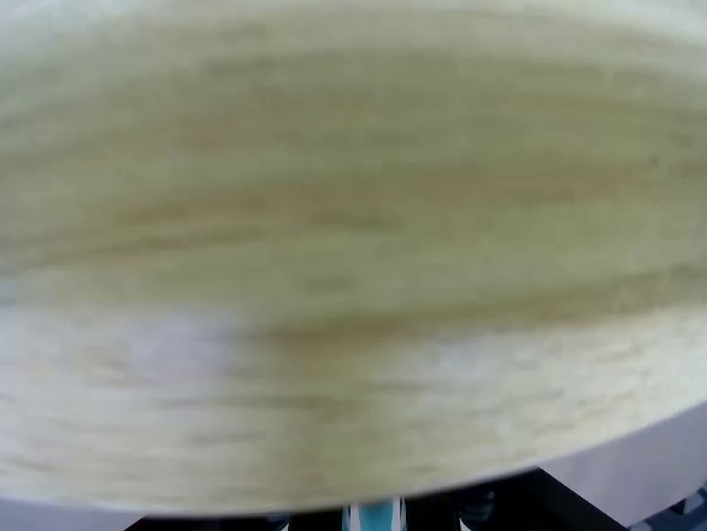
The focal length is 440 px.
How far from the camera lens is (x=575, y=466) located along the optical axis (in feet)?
1.292

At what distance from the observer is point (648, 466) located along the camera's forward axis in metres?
0.405

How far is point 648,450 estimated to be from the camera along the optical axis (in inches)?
15.86

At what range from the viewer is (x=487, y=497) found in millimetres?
94

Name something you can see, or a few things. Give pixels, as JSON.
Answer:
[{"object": "handle", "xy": [373, 524]}, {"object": "blurred board", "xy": [364, 275]}]

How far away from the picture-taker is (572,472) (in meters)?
0.395
